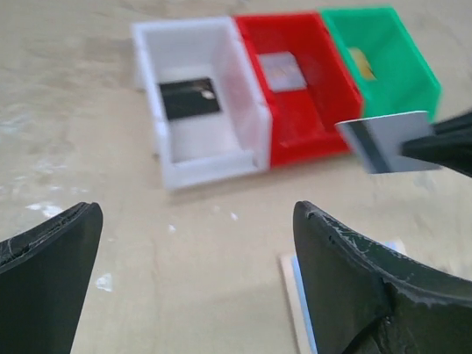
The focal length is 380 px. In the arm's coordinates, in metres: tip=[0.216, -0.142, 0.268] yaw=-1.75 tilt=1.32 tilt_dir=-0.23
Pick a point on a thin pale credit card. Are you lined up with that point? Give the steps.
Thin pale credit card: pixel (375, 134)
Spot straight below the gripper: (155, 290)
Error right in the picture ≈ 0.133 m
Error up in the picture ≈ 0.080 m
Picture right, in the arm's axes = (cos(yaw), sin(yaw)) = (cos(-1.75), sin(-1.75)) = (-0.178, -0.984)
Picture up, in the arm's axes = (-sin(yaw), cos(yaw)) = (0.984, -0.178)
Move = error right · picture right + error up · picture up = 0.133 · (-0.178, -0.984) + 0.080 · (0.984, -0.178) = (0.055, -0.145) m
New position = tip + move = (0.216, -0.142) + (0.055, -0.145) = (0.271, -0.287) m
Distance to move = √(0.055² + (-0.145)²) = 0.155 m
Lined up (within 0.02 m)? 0.155 ≥ 0.02, so no
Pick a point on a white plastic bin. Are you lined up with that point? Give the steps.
White plastic bin: pixel (213, 145)
Spot straight below the gripper: (155, 290)
Error right in the picture ≈ 0.057 m
Error up in the picture ≈ 0.166 m
Picture right, in the arm's axes = (cos(yaw), sin(yaw)) = (cos(-1.75), sin(-1.75)) = (-0.178, -0.984)
Picture up, in the arm's axes = (-sin(yaw), cos(yaw)) = (0.984, -0.178)
Move = error right · picture right + error up · picture up = 0.057 · (-0.178, -0.984) + 0.166 · (0.984, -0.178) = (0.153, -0.086) m
New position = tip + move = (0.216, -0.142) + (0.153, -0.086) = (0.369, -0.228) m
Distance to move = √(0.153² + (-0.086)²) = 0.176 m
Lined up (within 0.02 m)? 0.176 ≥ 0.02, so no
